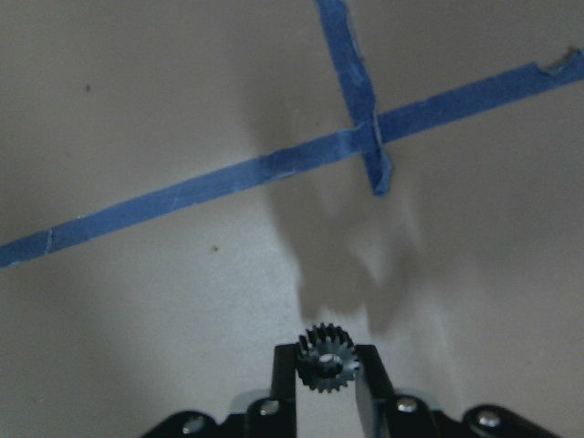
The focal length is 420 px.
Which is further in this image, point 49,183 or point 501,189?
point 49,183

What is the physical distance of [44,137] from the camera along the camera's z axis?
16.4cm

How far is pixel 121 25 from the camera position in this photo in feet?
0.479

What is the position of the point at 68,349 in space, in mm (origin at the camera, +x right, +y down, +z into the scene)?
(-104, 60, 196)

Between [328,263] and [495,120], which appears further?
[328,263]

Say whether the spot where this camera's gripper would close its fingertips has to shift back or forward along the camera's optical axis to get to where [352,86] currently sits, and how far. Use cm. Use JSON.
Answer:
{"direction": "back", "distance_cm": 1.9}

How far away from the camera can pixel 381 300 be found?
0.540 feet

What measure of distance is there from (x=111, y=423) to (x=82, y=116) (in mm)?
147

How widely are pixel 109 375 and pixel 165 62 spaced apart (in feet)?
0.469

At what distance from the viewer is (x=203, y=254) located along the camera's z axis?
0.556 feet

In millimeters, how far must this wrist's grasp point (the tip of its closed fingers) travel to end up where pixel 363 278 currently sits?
38

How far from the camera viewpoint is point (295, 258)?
16.4 cm

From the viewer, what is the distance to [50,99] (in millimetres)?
158

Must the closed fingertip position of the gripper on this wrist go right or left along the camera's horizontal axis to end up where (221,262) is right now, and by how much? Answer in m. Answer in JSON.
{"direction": "left", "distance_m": 0.041}

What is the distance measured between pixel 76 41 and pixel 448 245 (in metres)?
0.152

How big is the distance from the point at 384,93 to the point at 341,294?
0.250 feet

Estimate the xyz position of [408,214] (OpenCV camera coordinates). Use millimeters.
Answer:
(41, -1, 152)

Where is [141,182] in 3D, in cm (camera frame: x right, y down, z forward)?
(-5.9, -1.4, 16.3)

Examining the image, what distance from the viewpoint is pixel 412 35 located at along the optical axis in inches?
5.27

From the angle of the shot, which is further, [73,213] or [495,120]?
[73,213]

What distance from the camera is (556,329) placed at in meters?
0.158

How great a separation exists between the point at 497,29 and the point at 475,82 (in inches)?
0.64

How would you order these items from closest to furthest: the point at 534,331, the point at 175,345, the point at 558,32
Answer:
the point at 558,32 → the point at 534,331 → the point at 175,345

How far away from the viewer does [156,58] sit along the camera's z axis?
0.148 meters

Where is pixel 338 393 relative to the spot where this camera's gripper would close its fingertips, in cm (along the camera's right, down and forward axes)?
(0.7, 1.7, 2.1)

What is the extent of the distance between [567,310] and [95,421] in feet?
0.706

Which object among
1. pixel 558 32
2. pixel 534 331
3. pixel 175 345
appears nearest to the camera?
pixel 558 32
